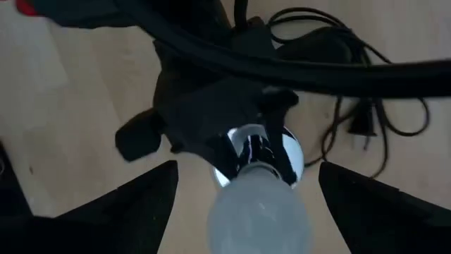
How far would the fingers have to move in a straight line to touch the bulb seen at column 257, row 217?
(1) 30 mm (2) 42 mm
1
